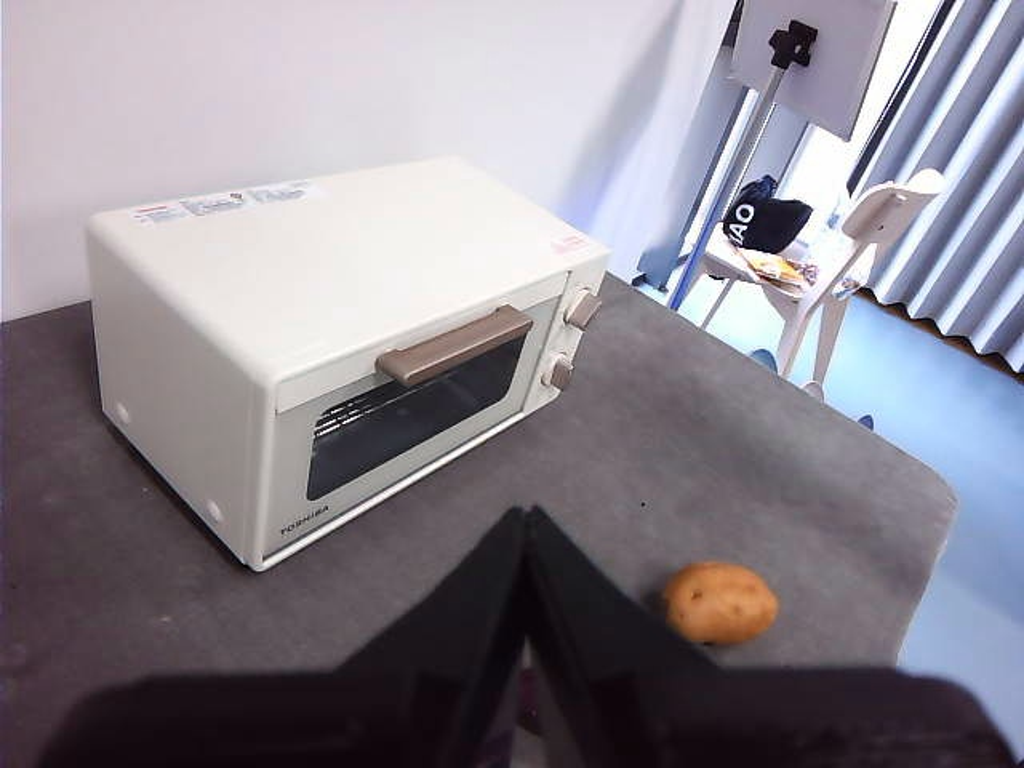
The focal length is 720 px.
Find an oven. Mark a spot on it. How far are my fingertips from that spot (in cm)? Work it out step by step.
Where the fingertips would meet: at (529, 559), depth ≈ 12.3 cm
Oven: at (346, 343), depth ≈ 44.4 cm
Ahead = object depth − fingertip depth = 44.4 − 12.3 = 32.1 cm
Right of the fingertips ≈ -11.0 cm
Down from the fingertips ≈ -5.5 cm
Distance = √(ahead² + right² + down²) = √(32.1² + (-11.0)² + (-5.5)²) = 34.4 cm
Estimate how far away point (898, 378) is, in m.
2.736
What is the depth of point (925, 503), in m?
0.823
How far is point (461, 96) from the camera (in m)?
0.972
